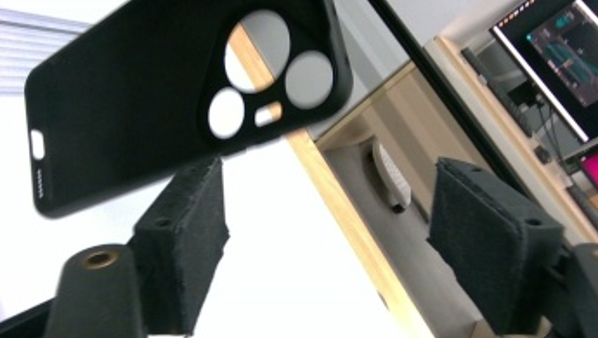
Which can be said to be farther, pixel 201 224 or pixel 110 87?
pixel 110 87

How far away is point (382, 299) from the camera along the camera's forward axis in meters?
0.509

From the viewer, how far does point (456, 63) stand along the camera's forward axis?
1.327 meters

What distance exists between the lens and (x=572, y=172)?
5.006 ft

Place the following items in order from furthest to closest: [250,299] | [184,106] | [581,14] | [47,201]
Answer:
[581,14], [250,299], [47,201], [184,106]

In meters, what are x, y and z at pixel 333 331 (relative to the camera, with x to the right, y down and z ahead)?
(0.035, 0.165, 0.385)

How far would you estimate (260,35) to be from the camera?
5.294 feet

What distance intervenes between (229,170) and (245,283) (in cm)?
12.5

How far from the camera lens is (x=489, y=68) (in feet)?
6.336

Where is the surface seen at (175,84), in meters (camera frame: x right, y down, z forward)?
(-0.050, -0.034, 0.151)

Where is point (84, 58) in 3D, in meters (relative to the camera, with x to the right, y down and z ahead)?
(-0.099, -0.051, 0.171)

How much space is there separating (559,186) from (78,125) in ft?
4.867

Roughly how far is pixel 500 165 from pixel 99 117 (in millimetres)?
1057

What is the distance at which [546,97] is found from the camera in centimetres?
152.4

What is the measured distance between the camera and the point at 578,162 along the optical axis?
4.877 feet

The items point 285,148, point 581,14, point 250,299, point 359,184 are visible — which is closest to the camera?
point 250,299

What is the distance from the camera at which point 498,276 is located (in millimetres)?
74

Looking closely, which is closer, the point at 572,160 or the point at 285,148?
the point at 285,148

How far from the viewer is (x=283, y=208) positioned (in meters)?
0.437

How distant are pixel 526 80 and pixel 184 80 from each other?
6.352ft

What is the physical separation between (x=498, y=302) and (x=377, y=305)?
408 mm

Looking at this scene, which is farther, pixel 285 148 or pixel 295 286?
pixel 285 148

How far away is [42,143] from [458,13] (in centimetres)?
139.2
